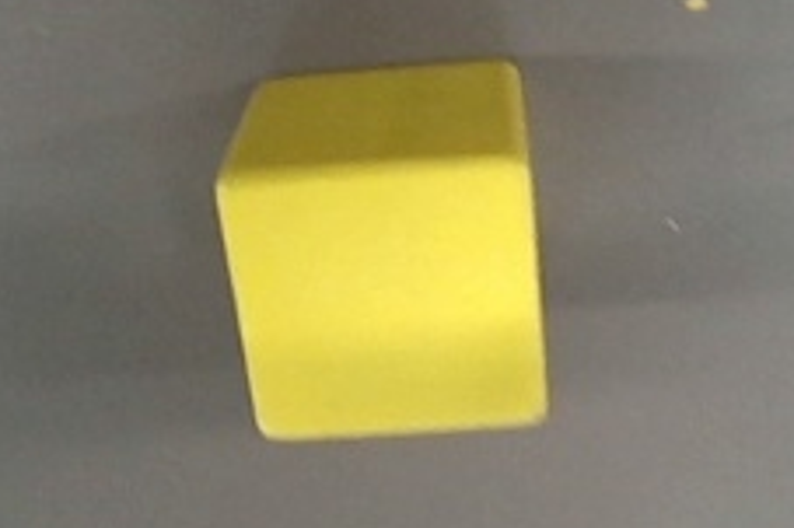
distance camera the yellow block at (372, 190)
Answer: 213 millimeters
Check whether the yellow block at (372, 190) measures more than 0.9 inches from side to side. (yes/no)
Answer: Yes
